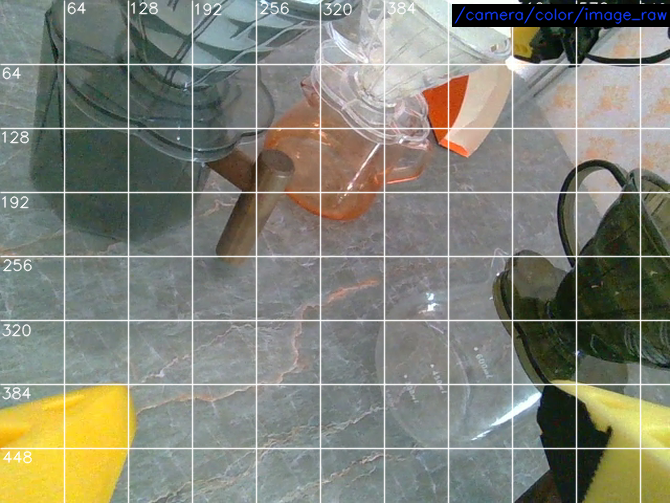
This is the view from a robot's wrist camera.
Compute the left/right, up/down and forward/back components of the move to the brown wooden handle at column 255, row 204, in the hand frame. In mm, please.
left by 42 mm, up by 1 mm and forward by 133 mm

